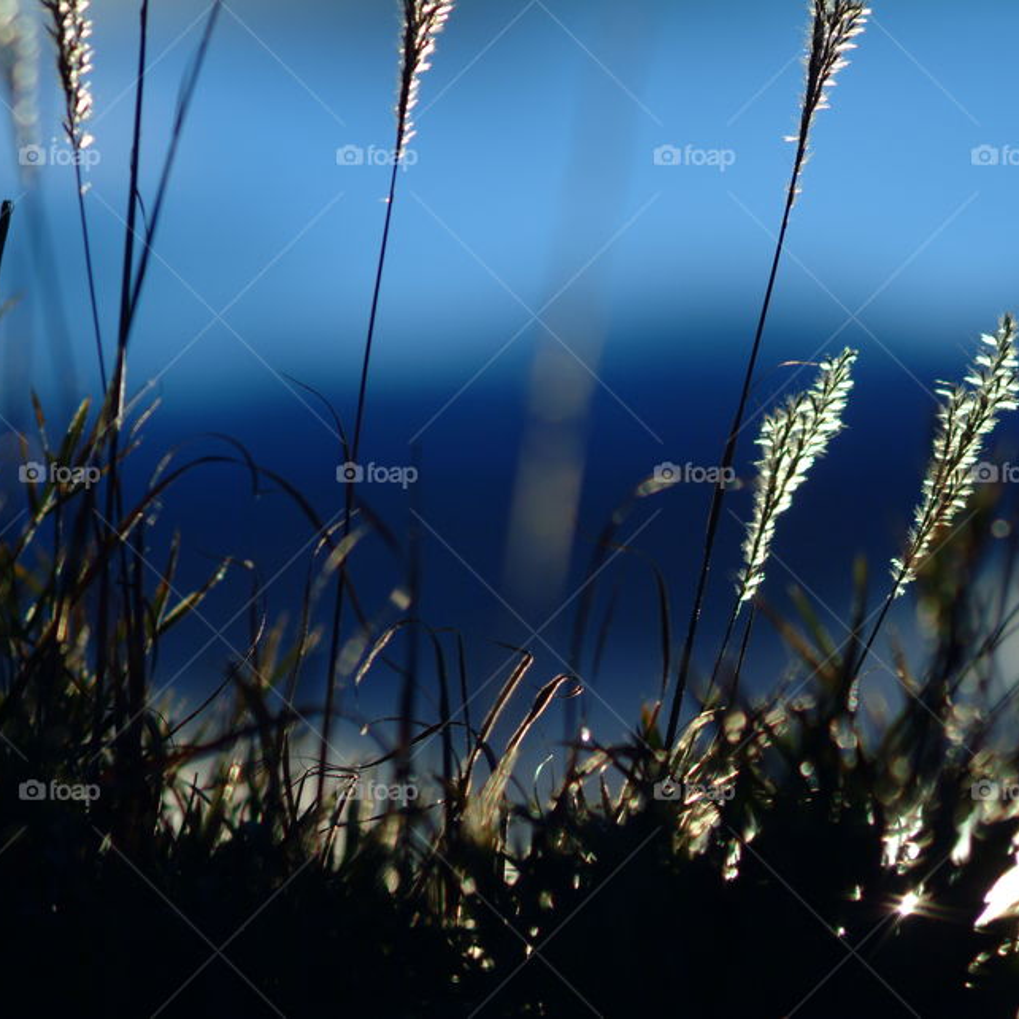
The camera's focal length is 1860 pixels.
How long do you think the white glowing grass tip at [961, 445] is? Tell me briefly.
6.3 cm.
